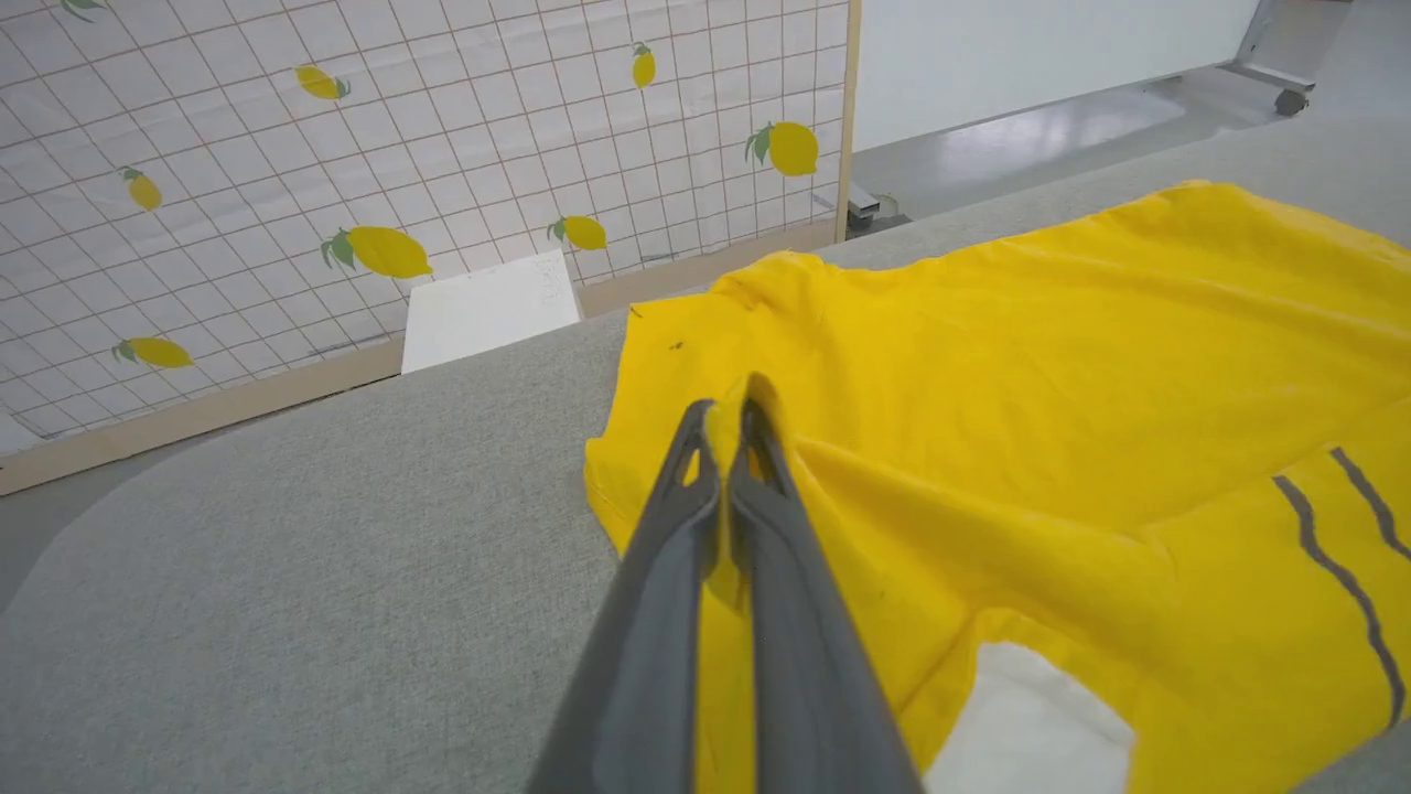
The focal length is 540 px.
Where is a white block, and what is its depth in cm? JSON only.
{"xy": [484, 310], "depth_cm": 71.9}
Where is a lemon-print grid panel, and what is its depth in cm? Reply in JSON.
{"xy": [387, 145], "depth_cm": 63.7}
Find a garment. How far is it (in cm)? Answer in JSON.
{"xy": [1047, 375], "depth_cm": 24.2}
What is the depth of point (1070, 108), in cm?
128.9
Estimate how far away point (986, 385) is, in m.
0.242
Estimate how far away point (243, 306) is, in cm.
70.6
